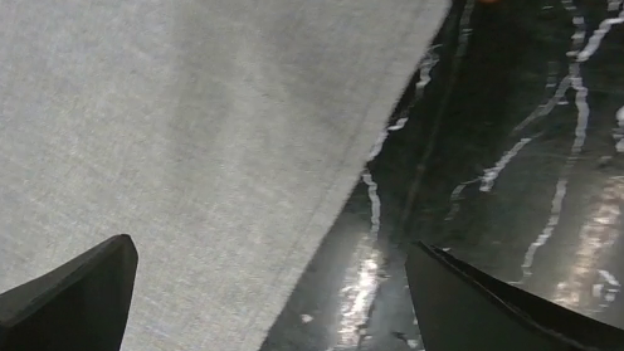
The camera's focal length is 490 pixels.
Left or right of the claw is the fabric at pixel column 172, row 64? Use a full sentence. Measured against the claw, the fabric at pixel column 172, row 64 lies left.
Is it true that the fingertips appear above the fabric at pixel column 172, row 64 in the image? No.
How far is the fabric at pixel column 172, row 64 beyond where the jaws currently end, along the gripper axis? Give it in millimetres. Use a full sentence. The fingertips would draw even with the fabric at pixel column 172, row 64 after a forward move of 107 millimetres.
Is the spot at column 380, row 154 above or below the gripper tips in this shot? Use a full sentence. The spot at column 380, row 154 appears above the gripper tips in the shot.
